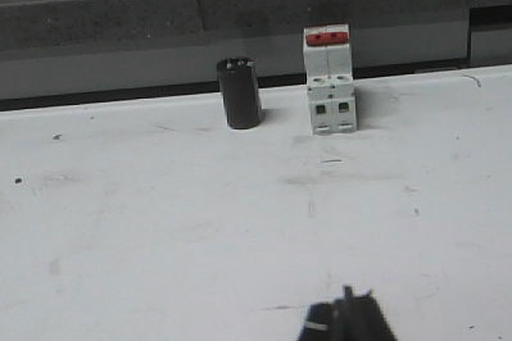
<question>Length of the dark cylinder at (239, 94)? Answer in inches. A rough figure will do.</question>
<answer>2in</answer>
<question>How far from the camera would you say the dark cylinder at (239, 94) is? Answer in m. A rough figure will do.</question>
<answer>0.49m</answer>
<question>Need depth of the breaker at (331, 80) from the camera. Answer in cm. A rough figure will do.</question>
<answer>47cm</answer>
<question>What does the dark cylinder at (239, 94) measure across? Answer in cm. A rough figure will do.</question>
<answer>3cm</answer>
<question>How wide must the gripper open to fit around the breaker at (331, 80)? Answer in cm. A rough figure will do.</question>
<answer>4cm</answer>
